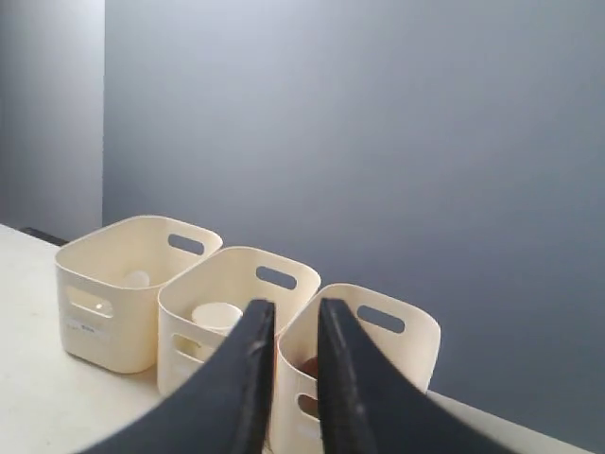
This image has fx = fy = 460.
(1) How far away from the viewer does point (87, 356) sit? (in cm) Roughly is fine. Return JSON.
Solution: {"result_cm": 67}
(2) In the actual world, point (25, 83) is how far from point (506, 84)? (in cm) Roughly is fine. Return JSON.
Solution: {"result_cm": 135}
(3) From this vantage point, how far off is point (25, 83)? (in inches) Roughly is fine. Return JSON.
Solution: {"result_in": 56}
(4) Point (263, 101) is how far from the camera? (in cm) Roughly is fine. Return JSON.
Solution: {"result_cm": 107}
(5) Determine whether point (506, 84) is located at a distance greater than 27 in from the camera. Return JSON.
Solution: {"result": true}
